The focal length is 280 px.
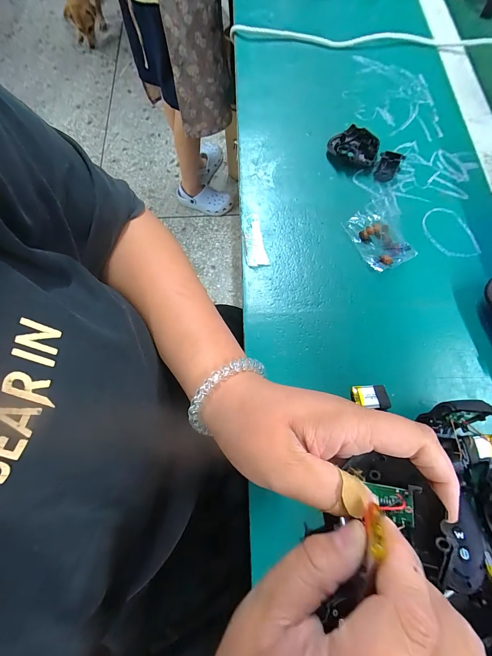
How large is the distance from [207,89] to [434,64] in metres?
0.553

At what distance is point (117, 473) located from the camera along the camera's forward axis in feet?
0.572

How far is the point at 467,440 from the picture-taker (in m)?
0.243

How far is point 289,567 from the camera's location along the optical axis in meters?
0.125

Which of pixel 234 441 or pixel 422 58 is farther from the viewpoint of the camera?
pixel 422 58

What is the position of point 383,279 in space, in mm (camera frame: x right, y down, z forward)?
(148, -52, 302)

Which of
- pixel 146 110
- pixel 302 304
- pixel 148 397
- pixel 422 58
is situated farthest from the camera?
pixel 146 110

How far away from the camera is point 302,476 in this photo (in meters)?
0.132

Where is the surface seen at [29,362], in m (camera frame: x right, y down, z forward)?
(-0.103, 0.016, 0.134)

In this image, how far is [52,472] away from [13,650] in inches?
2.91

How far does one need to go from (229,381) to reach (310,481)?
71 millimetres

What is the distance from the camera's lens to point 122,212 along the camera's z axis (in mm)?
231

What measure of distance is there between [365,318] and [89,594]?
0.299 metres

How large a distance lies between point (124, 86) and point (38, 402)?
2.012m

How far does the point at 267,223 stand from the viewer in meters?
0.330

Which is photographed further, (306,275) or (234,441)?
(306,275)

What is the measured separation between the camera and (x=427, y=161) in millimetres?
355

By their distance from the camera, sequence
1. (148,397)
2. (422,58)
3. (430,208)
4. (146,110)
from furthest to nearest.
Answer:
(146,110), (422,58), (430,208), (148,397)

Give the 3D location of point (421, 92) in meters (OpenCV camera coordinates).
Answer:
(0.249, -0.335, 0.399)

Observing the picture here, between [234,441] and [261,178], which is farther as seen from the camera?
[261,178]

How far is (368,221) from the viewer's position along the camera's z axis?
1.066 feet

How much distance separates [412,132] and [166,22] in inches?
25.49

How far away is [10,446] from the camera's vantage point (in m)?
0.127
